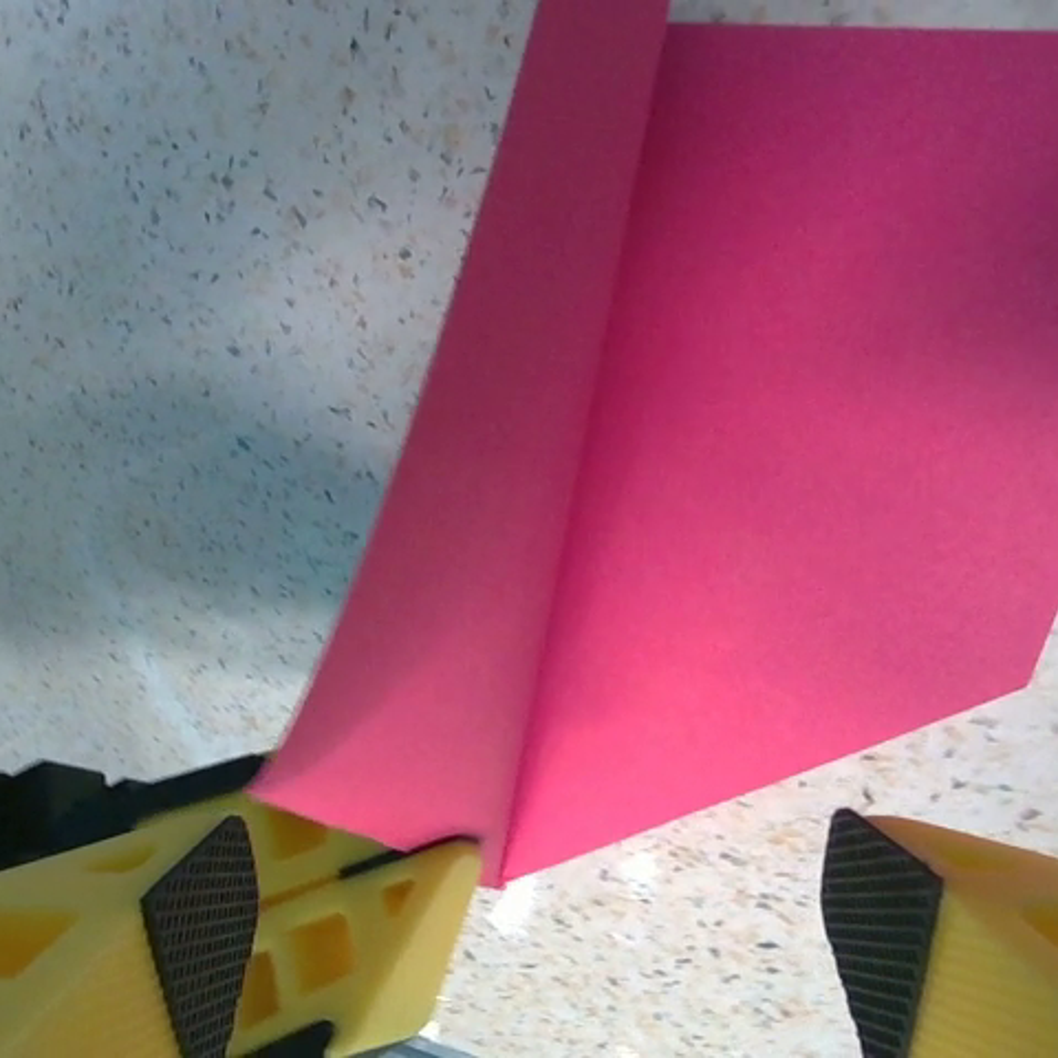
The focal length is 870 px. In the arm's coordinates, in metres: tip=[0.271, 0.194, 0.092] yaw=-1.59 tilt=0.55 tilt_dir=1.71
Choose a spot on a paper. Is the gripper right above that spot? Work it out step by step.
Paper: pixel (748, 541)
Where the gripper would land: (769, 534)
Offset right in the image: about -0.003 m
Offset up in the image: about -0.003 m
Image right, in the arm's axes = (cos(yaw), sin(yaw)) = (cos(-1.59), sin(-1.59)) = (-0.019, -1.000)
Image up, in the arm's axes = (-sin(yaw), cos(yaw)) = (1.000, -0.019)
Move = offset right * image right + offset up * image up = -0.003 * (-0.019, -1.000) + (-0.003) * (1.000, -0.019) = (-0.003, 0.003) m
New position = tip + move = (0.271, 0.194) + (-0.003, 0.003) = (0.268, 0.197) m
Length of the move = sqrt((-0.003)^2 + 0.003^2) = 0.004 m
Lined up (within 0.02 m)? 0.004 < 0.02, so yes
